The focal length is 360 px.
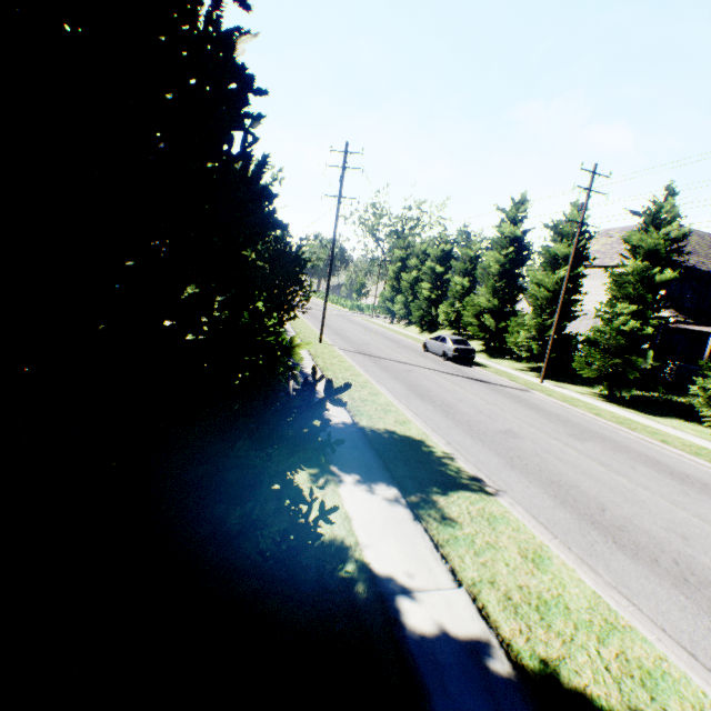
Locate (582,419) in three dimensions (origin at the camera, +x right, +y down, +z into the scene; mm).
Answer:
(9211, 2590, 14414)

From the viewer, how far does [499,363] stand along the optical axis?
26406 mm

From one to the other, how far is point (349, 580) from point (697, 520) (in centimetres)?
794

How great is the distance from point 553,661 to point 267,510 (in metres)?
3.82

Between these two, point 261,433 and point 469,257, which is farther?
point 469,257

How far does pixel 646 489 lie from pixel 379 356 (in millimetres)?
14840

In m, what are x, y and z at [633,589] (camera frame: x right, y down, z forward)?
(4.09, 3.44, 5.23)

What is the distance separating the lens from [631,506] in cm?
772

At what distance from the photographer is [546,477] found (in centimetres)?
852

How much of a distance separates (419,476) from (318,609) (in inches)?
148

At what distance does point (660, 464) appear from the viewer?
34.6 ft

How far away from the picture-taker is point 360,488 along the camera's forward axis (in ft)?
21.7

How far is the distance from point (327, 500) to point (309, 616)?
2197 mm

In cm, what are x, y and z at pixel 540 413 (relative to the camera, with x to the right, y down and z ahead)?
(740, 233, 1422)

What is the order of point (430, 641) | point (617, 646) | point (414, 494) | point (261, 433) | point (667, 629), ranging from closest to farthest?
1. point (261, 433)
2. point (430, 641)
3. point (617, 646)
4. point (667, 629)
5. point (414, 494)

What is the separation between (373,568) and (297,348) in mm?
3084

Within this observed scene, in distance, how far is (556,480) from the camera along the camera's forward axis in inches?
331

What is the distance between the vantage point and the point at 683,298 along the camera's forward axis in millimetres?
23766

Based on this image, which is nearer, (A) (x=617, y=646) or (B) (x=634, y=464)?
(A) (x=617, y=646)

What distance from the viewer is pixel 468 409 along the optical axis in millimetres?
13266

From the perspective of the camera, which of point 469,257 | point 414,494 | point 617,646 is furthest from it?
point 469,257

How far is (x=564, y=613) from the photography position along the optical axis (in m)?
4.45

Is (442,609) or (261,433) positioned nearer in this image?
(261,433)
